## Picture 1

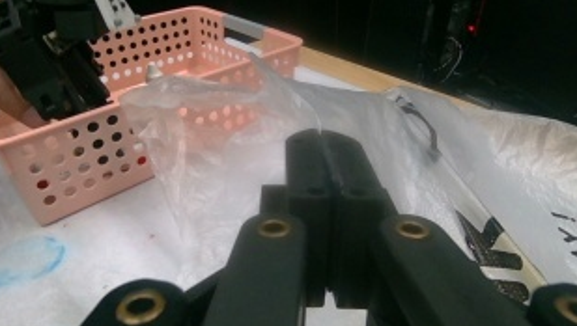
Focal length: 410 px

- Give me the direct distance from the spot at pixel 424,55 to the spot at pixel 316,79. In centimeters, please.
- 145.8 cm
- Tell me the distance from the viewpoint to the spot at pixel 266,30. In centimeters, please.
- 43.6 cm
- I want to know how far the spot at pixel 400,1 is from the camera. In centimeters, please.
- 156.6 cm
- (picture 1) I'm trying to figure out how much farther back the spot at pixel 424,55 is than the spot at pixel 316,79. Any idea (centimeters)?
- 128.2 cm
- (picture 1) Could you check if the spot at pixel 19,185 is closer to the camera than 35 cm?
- yes
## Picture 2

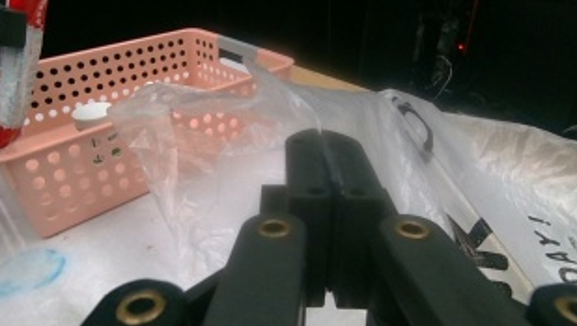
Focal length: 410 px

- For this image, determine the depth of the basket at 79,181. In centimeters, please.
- 31.5 cm
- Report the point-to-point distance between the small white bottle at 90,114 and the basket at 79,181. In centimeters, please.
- 10.6 cm
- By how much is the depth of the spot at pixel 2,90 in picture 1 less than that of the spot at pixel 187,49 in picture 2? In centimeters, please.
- 28.0 cm
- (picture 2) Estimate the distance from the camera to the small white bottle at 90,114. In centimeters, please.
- 39.5 cm
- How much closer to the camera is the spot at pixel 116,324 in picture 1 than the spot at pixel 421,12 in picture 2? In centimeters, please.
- 177.6 cm
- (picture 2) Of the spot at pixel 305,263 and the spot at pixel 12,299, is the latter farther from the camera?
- yes
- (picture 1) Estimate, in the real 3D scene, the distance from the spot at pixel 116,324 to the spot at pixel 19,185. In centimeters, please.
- 28.2 cm
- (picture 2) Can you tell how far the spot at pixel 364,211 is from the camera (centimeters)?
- 7.9 cm
